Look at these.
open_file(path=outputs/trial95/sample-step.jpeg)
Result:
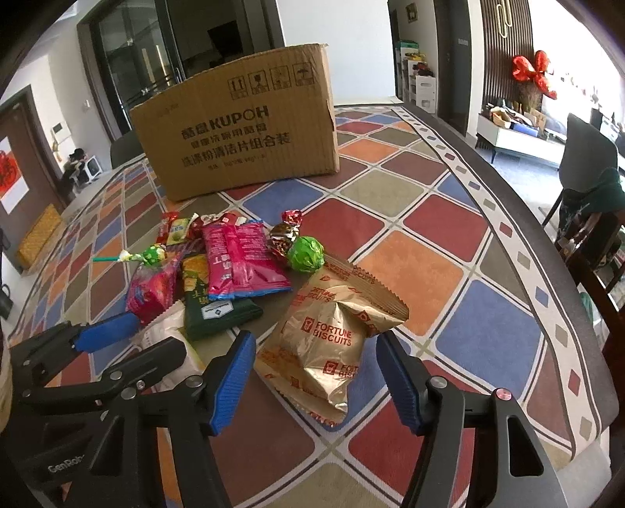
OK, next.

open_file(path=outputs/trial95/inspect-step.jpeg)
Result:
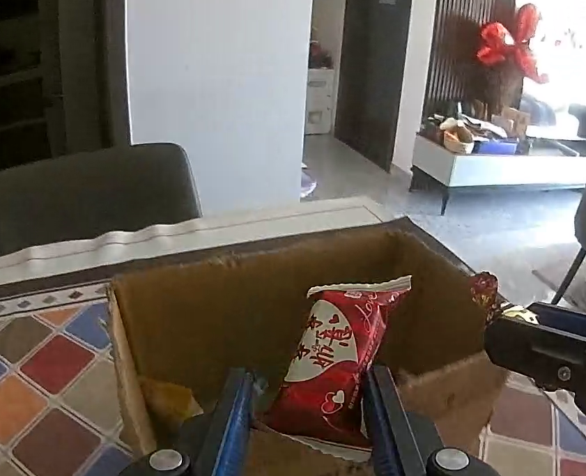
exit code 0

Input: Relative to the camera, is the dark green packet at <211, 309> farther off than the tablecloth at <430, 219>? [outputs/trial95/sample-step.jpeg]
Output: Nope.
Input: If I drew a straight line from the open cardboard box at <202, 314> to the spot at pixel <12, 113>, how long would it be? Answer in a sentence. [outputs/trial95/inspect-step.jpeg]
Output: The real-world distance between the open cardboard box at <202, 314> and the spot at pixel <12, 113> is approximately 3.188 m.
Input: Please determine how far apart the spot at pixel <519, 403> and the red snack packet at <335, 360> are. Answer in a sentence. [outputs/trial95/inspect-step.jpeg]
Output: As the crow flies, the spot at pixel <519, 403> to the red snack packet at <335, 360> is 0.347 m.
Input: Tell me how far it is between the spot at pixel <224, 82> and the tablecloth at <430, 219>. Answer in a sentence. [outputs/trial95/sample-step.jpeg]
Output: As the crow flies, the spot at pixel <224, 82> to the tablecloth at <430, 219> is 0.235 m.
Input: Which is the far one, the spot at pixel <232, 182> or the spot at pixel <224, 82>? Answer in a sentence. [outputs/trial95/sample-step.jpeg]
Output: Depth comparison of the spot at pixel <232, 182> and the spot at pixel <224, 82>: the farther is the spot at pixel <232, 182>.
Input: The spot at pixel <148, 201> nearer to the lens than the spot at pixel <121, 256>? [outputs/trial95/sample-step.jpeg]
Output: Nope.
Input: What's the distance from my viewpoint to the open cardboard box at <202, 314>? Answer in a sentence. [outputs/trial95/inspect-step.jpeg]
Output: From the look of it, the open cardboard box at <202, 314> is 0.299 m from the camera.
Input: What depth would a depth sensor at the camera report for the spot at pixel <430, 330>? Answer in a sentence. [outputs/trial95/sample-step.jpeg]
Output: From the look of it, the spot at pixel <430, 330> is 0.132 m from the camera.
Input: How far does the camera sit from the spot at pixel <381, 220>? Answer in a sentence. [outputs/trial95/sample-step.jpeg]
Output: The spot at pixel <381, 220> is at a depth of 0.199 m.
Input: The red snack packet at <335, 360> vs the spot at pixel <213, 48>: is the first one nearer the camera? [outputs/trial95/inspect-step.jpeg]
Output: Yep.
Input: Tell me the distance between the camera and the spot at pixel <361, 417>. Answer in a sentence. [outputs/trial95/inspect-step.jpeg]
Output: From the look of it, the spot at pixel <361, 417> is 0.108 m from the camera.
